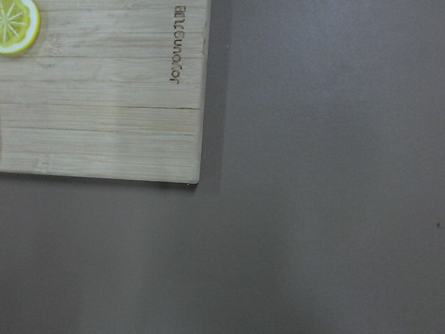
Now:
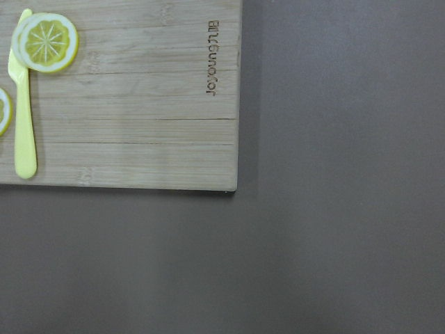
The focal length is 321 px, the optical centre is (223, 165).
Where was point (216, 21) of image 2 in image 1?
[183, 7]
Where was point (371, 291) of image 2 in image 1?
[331, 291]
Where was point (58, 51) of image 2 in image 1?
[18, 31]
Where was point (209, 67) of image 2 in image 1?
[174, 53]
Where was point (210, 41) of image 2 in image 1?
[176, 27]
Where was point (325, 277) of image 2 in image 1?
[284, 275]
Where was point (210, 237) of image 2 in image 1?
[170, 231]
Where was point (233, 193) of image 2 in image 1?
[195, 186]
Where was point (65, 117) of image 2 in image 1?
[23, 101]
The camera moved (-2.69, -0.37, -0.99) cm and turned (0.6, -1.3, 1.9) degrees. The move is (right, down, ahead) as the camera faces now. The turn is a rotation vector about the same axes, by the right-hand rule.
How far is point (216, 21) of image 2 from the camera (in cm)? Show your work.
Same point in image 1: (183, 7)
Lens distortion: small
Without the rotation = (183, 7) rotated by (-0.6, 1.3, -1.9) degrees = (185, 13)
Parallax in x = 185 - 216 = -31 px
Pixels from centre = 185 - 223 = -38 px
Depth = (focal length * move right - pixels from centre * move ahead) / parallax = (321 * (-2.69) - (-38) * (-0.99)) / (-31) = (-863.49 - 37.62) / (-31) = -901.11 / (-31) = 29.1 cm
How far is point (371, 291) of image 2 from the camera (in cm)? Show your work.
Same point in image 1: (331, 291)
Lens distortion: small
Without the rotation = (331, 291) rotated by (-0.6, 1.3, -1.9) degrees = (344, 292)
Parallax in x = 344 - 371 = -27 px
Pixels from centre = 344 - 223 = 121 px
Depth = (focal length * move right - pixels from centre * move ahead) / parallax = (321 * (-2.69) - 121 * (-0.99)) / (-27) = (-863.49 - (-119.79)) / (-27) = -743.7 / (-27) = 27.5 cm
